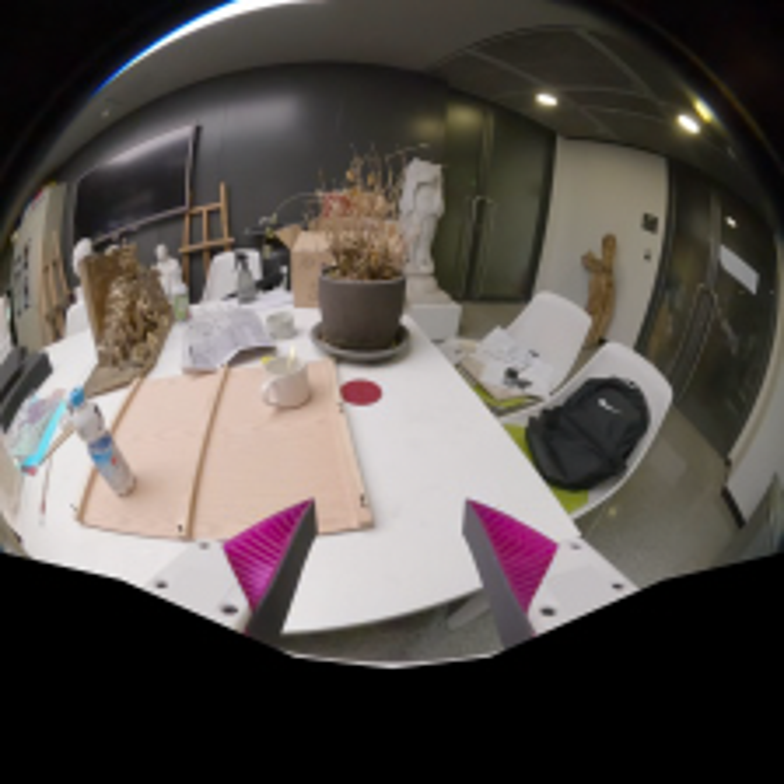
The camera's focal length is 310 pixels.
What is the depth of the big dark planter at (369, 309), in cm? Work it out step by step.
Actual size ≈ 18.5 cm
Opposite edges: (323, 309), (400, 309)
Size in the image = 400 - 323 = 77 px
Depth = focal length · actual size / size in the image = 310 · 18.5 / 77 = 74.5 cm
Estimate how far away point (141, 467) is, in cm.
40.2
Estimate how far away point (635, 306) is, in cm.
246.0
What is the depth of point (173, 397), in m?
0.575
